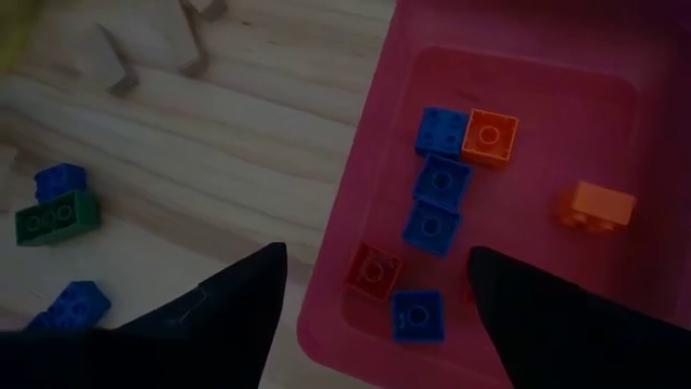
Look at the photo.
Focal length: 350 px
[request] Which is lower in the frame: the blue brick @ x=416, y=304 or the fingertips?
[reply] The blue brick @ x=416, y=304 is lower in the frame.
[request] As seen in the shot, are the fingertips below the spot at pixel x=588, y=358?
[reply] No.
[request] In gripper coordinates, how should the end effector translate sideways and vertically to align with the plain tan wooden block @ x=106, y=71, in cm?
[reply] Move 24.3 cm left and 5.0 cm up.
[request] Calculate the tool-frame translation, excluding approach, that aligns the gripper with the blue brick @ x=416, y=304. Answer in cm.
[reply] To center the blue brick @ x=416, y=304 on the tool axis, the gripper moves 3.4 cm right and 9.5 cm down.
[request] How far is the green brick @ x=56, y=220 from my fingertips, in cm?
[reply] Looks like 32.9 cm.
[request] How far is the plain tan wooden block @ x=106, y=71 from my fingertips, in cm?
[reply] Looks like 35.8 cm.
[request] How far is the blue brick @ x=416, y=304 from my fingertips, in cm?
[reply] Looks like 14.2 cm.
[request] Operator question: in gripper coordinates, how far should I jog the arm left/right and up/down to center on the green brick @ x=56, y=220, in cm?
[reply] Move the gripper 26.6 cm left and 7.1 cm down.
